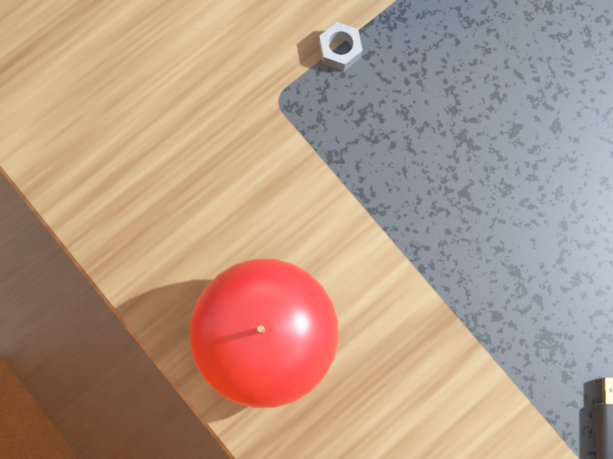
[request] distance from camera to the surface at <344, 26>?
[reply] 39.3 cm
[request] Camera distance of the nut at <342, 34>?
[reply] 39.7 cm
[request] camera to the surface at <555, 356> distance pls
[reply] 37.8 cm
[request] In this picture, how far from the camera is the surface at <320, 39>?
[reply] 39.2 cm
